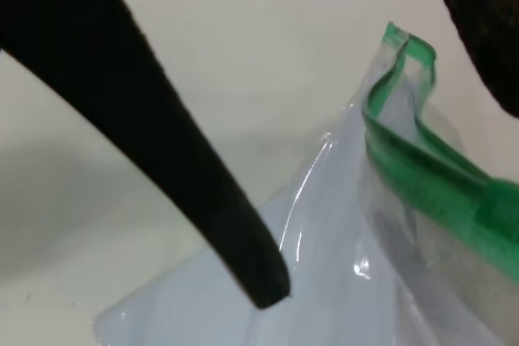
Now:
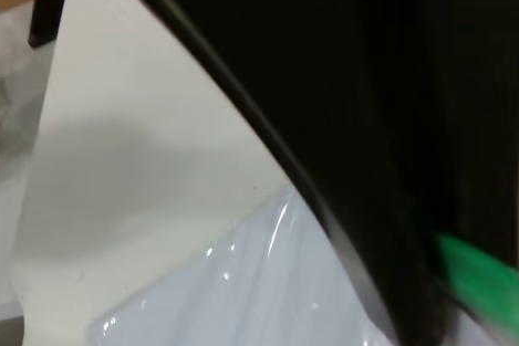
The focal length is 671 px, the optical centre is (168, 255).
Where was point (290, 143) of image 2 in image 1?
moved
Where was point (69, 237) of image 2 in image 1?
[15, 261]
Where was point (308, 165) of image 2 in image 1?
moved
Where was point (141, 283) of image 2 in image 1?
[84, 301]
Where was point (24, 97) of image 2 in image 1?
out of view
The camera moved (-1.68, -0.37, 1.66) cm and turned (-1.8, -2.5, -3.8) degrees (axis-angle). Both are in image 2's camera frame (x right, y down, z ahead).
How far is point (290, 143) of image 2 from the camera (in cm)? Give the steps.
In image 1: it moved, so can't triangulate
Estimated depth ≈ 8.4 cm
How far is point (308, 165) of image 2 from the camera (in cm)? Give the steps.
In image 1: it moved, so can't triangulate
Estimated depth ≈ 8.7 cm
